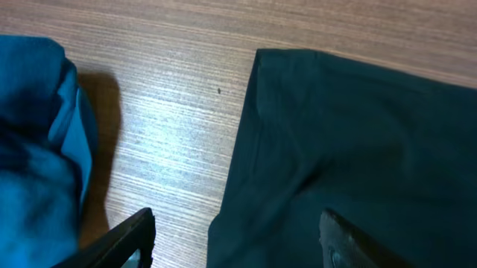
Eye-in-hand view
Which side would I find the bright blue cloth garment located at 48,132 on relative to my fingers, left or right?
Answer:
Left.
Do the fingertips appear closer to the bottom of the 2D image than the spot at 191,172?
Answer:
Yes.
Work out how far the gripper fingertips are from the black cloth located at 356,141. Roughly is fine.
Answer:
5 inches.
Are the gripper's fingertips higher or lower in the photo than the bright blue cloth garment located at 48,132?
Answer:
Lower.
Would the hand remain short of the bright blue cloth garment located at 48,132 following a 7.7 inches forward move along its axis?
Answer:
No.
